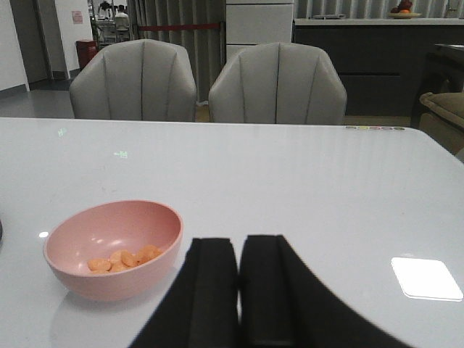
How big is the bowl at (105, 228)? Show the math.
Real span ≈ 12.4 cm
Edges: (53, 271), (182, 228)
Span in pixels = √((182 − 53)² + (271 − 228)²) = 136 px
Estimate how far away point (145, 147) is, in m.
0.767
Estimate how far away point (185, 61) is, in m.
1.354
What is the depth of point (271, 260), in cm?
10.1
